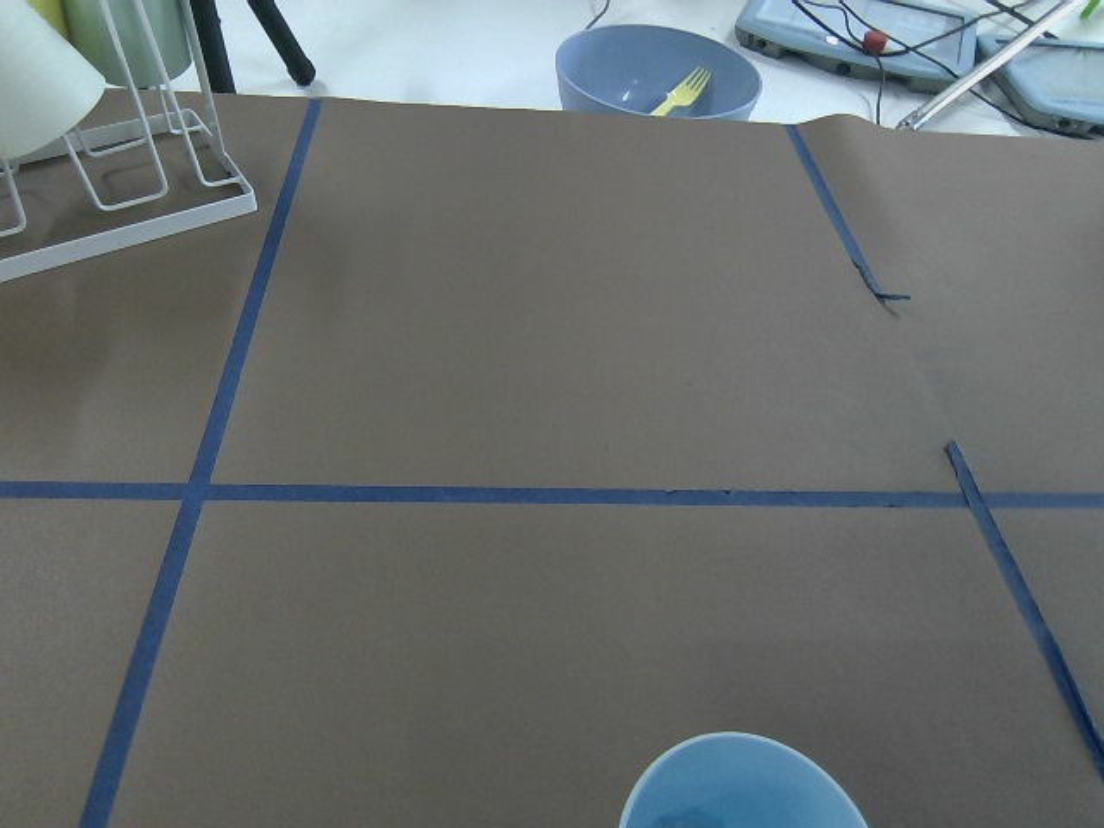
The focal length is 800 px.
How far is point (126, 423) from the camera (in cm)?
41.6
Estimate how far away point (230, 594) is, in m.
0.36
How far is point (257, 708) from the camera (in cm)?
32.4
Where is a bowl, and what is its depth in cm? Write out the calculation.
Pixel: (623, 69)
Endpoints: (555, 64), (760, 78)
Size in the image = √((760 - 555)² + (78 - 64)²) = 205 px
True size ≈ 19.7 cm
Distance from the camera = focal length × true size / size in the image = 800 × 19.7 / 205 = 76.9 cm
